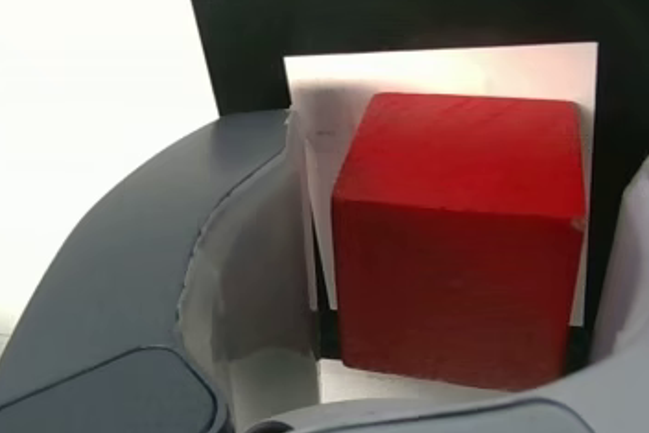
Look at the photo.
the red cube span across:
1.5 inches
distance camera to the red cube:
4.5 inches
